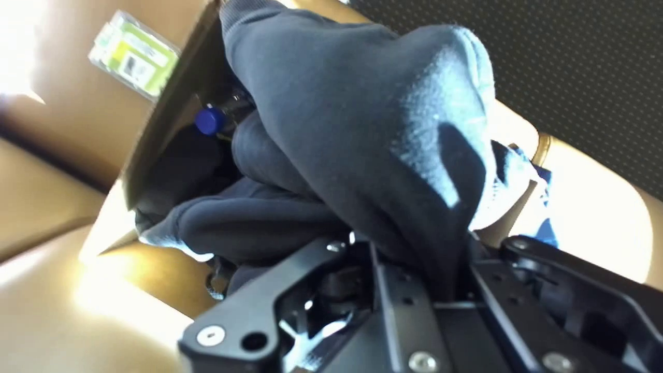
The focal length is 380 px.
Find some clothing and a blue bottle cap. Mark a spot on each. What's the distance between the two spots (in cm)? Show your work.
Clothing: pixel (352, 114), depth ≈ 11.2 cm
Blue bottle cap: pixel (209, 120), depth ≈ 44.8 cm
Difference in the image plane ≈ 16.2 cm
Depth difference = 44.8 - 11.2 = 33.6 cm
Total distance = sqrt(difference in the image plane^2 + depth difference^2) = sqrt(16.2^2 + 33.6^2) = 37.3 cm
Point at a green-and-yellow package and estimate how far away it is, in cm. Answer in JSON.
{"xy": [138, 56], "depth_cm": 61.0}
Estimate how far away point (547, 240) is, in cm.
67.7
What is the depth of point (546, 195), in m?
0.682
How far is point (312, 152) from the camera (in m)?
0.117
